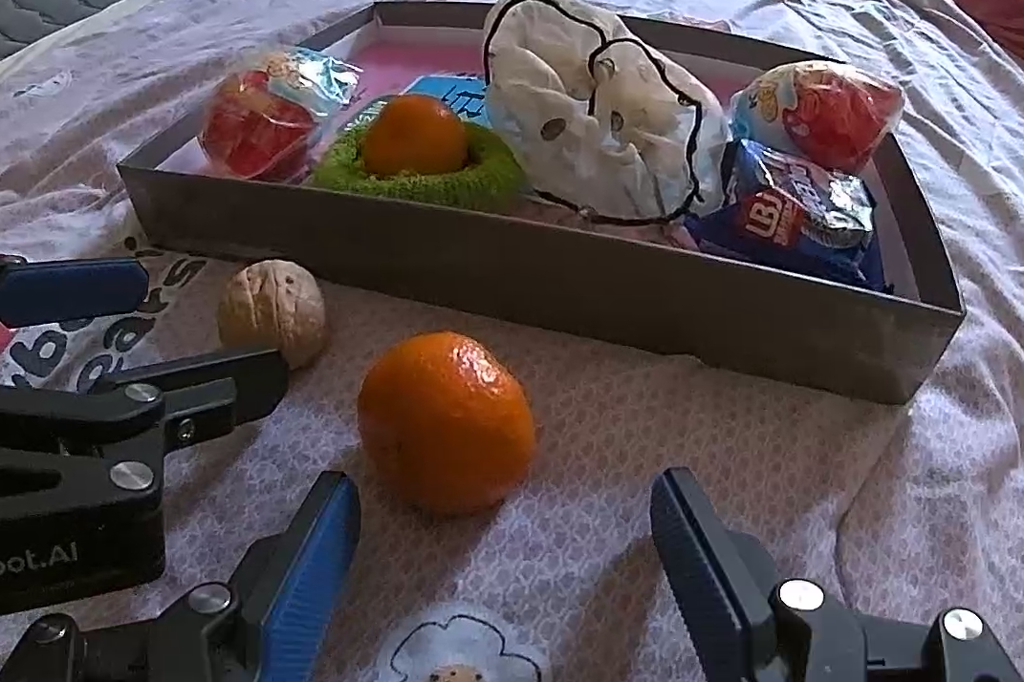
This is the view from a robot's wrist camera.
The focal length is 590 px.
The true width of the orange at pixel <448, 430> is 4 cm.
When the white drawstring pouch at pixel <613, 133> and the orange at pixel <448, 430> are compared by camera distance, the farther is the white drawstring pouch.
